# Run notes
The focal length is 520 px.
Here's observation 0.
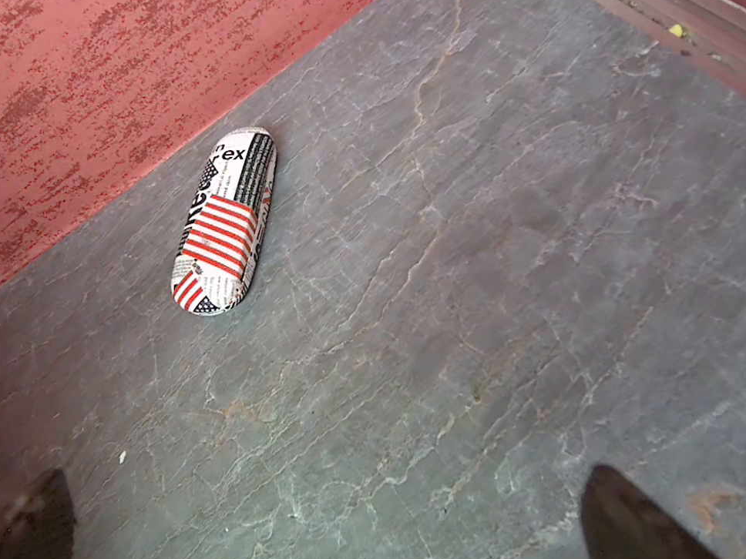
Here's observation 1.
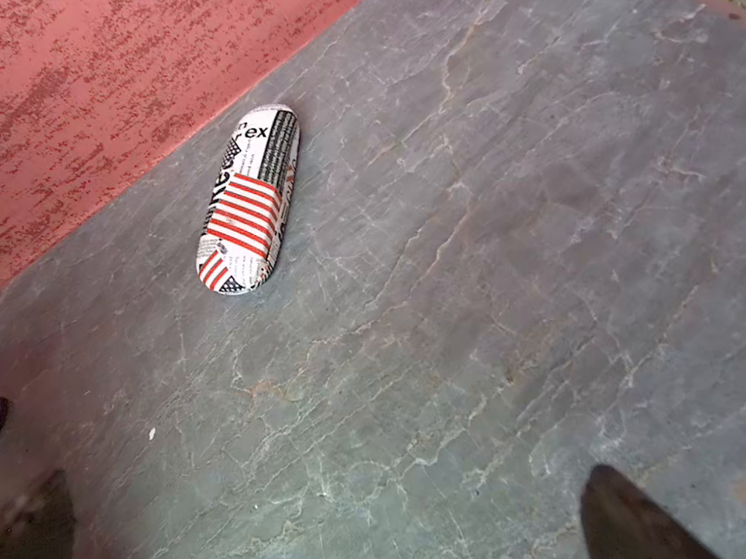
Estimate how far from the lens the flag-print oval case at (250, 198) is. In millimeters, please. Approx. 397 mm.
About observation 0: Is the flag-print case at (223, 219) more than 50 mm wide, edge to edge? Yes.
